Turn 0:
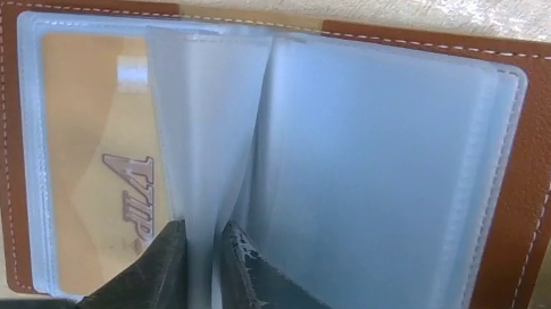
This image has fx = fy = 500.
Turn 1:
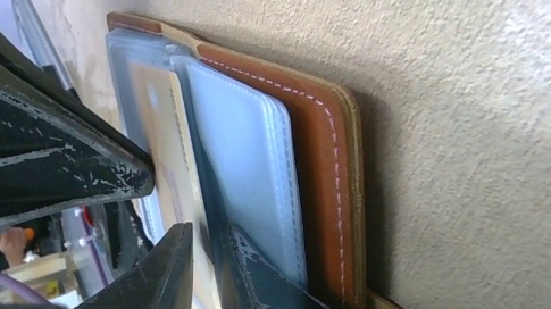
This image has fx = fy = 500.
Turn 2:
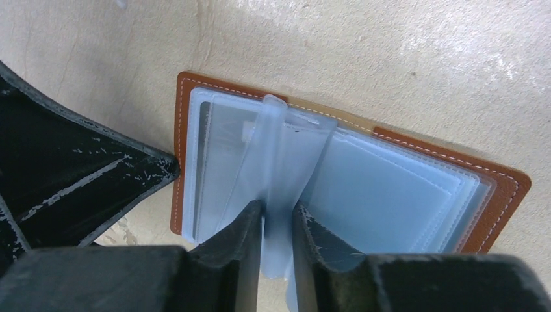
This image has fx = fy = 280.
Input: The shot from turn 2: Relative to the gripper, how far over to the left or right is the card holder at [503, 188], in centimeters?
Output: Right: 10.0cm.
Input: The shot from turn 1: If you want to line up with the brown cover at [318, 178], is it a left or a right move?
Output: Right.
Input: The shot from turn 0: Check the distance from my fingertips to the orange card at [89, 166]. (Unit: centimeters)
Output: 4.3cm.
